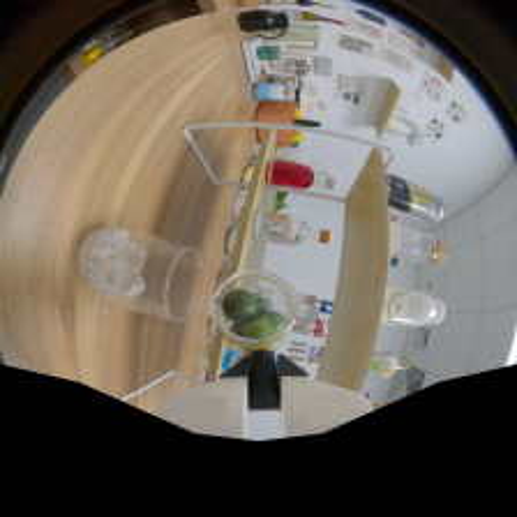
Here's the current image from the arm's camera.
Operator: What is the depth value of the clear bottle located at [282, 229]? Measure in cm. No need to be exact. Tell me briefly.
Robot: The camera is 24 cm from the clear bottle located at [282, 229].
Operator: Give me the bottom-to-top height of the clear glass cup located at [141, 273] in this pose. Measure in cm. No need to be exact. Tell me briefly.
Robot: Its top is 13 cm up.
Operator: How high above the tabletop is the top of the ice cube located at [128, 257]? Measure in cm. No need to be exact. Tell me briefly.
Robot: Its top is 11 cm up.
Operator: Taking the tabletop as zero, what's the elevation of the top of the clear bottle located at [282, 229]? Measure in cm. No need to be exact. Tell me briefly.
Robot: It reaches 25 cm.
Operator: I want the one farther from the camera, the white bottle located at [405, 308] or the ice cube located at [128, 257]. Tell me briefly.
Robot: The white bottle is more distant.
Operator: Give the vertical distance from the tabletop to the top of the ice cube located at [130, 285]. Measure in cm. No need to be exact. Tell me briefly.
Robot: Its top is 11 cm up.
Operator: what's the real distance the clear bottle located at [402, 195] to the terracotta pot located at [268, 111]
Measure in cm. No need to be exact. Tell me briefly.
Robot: Somewhere around 63 cm.
